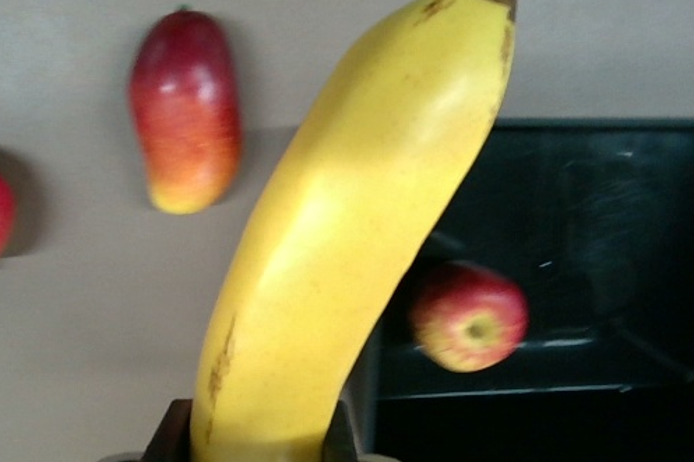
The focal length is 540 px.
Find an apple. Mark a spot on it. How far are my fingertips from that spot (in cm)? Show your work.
Where the fingertips would meet: pixel (256, 449), depth ≈ 16.4 cm
Apple: pixel (468, 316), depth ≈ 35.2 cm
Ahead = object depth - fingertip depth = 35.2 - 16.4 = 18.8 cm
Right of the fingertips ≈ 12.6 cm
Down from the fingertips ≈ -1.6 cm
Distance = sqrt(ahead^2 + right^2 + down^2) = sqrt(18.8^2 + 12.6^2 + (-1.6)^2) = 22.7 cm
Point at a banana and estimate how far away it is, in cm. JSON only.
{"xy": [393, 133], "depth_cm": 10.8}
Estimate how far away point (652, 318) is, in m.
0.440
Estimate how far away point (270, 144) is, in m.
0.373
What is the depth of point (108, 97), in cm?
35.6
